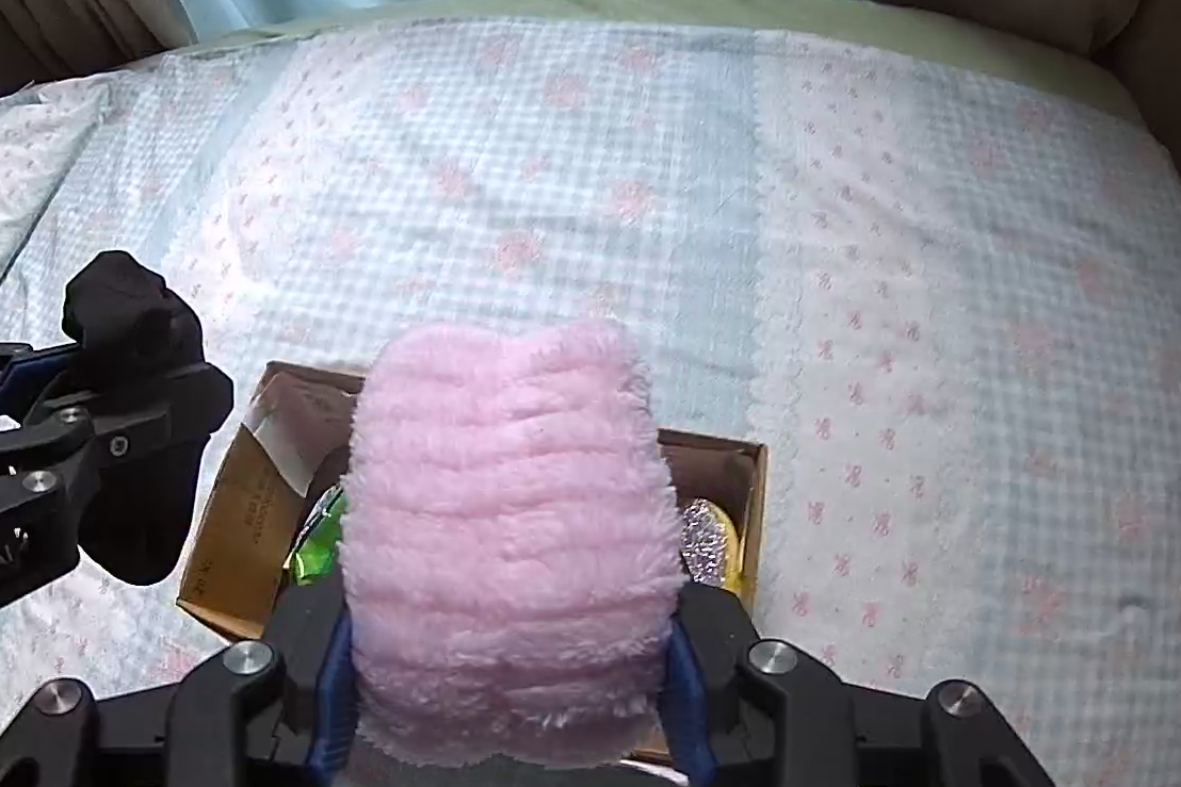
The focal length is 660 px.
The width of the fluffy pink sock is 52 mm.
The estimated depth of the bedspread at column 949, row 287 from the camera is 433 mm.
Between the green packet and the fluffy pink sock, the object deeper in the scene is the green packet.
